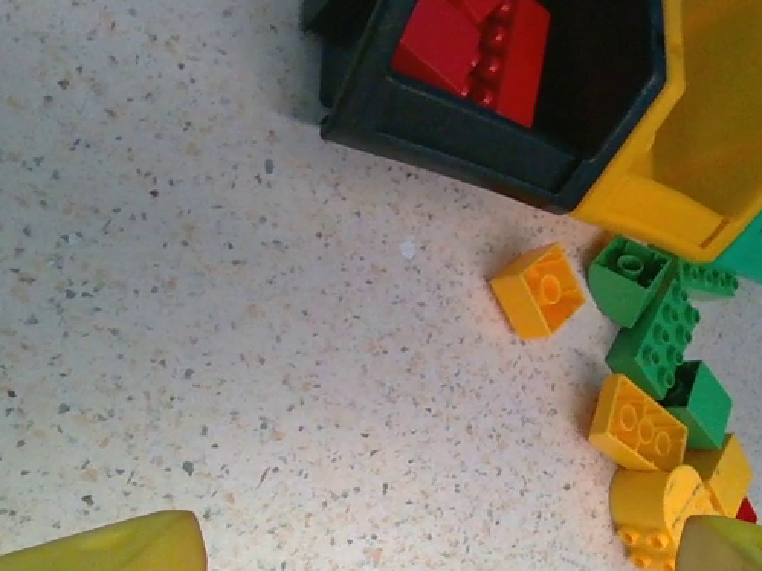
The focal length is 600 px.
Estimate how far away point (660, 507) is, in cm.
28.0
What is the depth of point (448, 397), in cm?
24.7
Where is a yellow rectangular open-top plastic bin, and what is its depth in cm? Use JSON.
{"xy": [710, 153], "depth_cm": 33.1}
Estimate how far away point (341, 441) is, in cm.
21.5
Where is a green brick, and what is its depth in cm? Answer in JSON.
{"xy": [697, 400], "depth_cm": 30.7}
